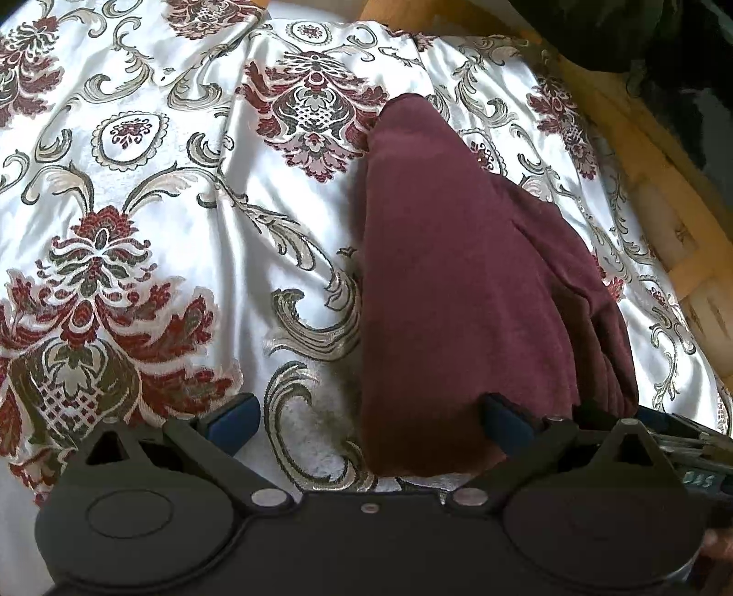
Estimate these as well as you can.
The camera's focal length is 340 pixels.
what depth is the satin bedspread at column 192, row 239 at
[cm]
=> approximately 17.9 cm
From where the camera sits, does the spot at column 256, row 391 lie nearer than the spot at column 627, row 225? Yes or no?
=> yes
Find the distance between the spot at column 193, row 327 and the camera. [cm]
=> approximately 15.6 cm
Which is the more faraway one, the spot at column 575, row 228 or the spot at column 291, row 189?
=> the spot at column 575, row 228
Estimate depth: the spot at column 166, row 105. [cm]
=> approximately 21.1 cm
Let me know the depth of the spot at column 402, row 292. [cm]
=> approximately 16.6 cm
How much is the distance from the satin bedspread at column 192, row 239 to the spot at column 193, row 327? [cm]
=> approximately 5.8 cm
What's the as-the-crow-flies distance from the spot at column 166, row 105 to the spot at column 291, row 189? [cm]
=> approximately 14.7 cm
